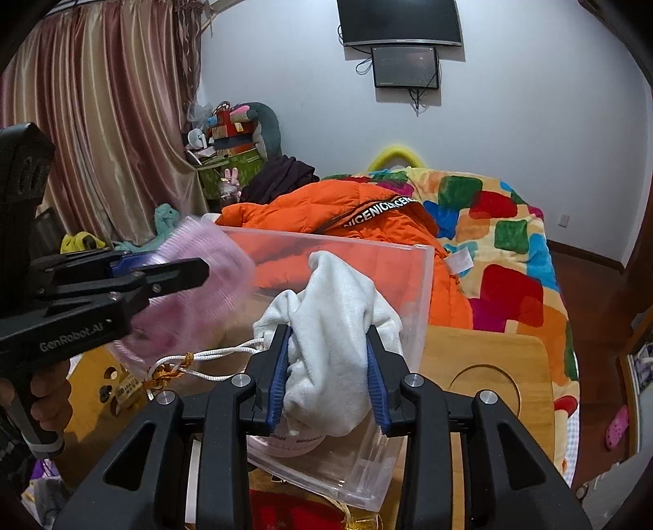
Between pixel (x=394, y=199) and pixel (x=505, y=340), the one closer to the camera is pixel (x=505, y=340).
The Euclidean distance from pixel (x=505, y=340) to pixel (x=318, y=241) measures nineteen centimetres.
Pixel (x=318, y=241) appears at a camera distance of twenty centimetres.
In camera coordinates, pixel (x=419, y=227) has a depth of thirty-eight centimetres.
